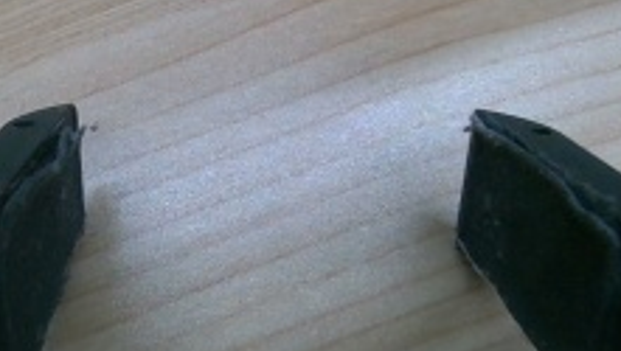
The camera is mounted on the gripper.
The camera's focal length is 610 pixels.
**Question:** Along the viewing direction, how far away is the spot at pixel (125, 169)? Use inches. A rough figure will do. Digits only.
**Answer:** 4

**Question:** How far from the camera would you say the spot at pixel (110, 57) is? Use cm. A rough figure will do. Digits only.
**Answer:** 12

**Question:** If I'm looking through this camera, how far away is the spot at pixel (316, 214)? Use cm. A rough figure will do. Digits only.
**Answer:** 11

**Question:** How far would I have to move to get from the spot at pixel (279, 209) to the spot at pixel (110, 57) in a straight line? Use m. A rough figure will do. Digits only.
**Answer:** 0.05

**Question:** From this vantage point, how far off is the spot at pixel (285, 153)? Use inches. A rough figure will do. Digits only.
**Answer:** 5

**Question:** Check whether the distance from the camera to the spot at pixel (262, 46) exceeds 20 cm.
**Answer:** no

